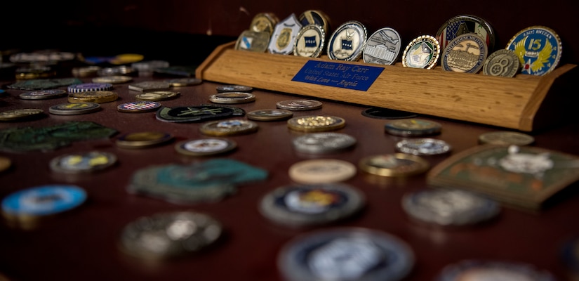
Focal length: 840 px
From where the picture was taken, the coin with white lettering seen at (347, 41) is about 69.0 centimeters away.
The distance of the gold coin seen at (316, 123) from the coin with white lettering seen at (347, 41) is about 15.3 centimeters.
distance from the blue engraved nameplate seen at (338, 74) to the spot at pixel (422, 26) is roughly 7.7 centimeters
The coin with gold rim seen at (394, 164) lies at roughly 47.5 centimeters from the camera.
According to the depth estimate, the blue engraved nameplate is 66.4 centimeters from the camera.
